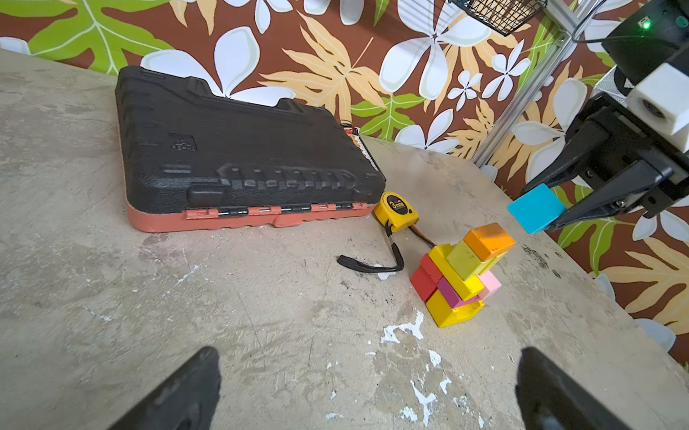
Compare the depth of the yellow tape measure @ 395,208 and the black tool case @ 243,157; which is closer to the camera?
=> The black tool case.
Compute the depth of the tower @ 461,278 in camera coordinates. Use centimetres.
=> The depth is 30.2 centimeters.
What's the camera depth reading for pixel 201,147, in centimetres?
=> The depth is 27.9 centimeters.
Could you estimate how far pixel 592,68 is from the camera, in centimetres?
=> Around 66.6 centimeters.
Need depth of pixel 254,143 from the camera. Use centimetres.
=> Roughly 32.0 centimeters from the viewpoint.
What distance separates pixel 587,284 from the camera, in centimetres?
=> That's 57.7 centimeters.
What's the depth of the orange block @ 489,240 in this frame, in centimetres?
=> Roughly 28.8 centimeters from the viewpoint.
